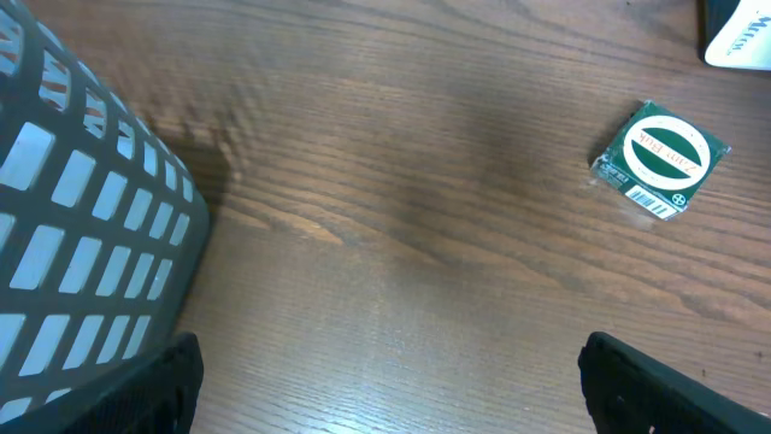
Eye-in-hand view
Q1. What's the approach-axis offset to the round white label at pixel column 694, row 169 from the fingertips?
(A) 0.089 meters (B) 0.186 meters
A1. B

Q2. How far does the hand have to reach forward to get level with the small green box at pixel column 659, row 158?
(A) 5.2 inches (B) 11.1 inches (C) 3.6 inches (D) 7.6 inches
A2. D

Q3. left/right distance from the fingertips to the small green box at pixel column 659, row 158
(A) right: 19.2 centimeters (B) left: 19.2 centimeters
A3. A

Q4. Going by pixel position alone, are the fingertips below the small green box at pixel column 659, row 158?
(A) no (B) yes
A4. B

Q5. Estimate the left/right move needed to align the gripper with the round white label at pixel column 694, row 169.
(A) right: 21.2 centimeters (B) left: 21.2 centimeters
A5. A

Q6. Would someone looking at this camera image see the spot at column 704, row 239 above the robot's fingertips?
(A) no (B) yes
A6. B

